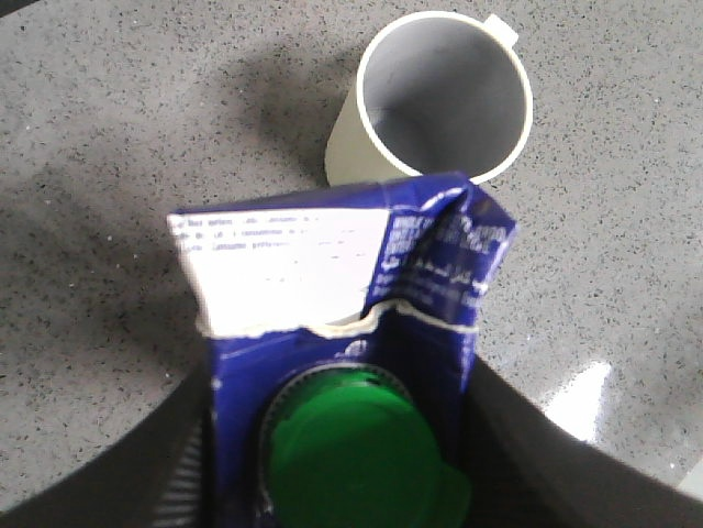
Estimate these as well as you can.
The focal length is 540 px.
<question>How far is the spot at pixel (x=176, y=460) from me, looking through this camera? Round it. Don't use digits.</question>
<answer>seven centimetres</answer>
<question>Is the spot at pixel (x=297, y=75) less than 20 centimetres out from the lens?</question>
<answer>no</answer>
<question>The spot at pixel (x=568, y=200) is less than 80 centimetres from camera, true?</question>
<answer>yes</answer>
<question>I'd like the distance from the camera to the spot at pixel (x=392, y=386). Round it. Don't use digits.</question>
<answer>nine centimetres</answer>
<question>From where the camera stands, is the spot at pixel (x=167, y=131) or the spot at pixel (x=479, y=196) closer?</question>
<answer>the spot at pixel (x=479, y=196)</answer>
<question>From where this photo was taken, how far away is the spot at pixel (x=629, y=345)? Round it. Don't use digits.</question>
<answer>thirty-six centimetres</answer>
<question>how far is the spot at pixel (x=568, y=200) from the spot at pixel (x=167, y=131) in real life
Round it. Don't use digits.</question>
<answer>twenty-six centimetres</answer>
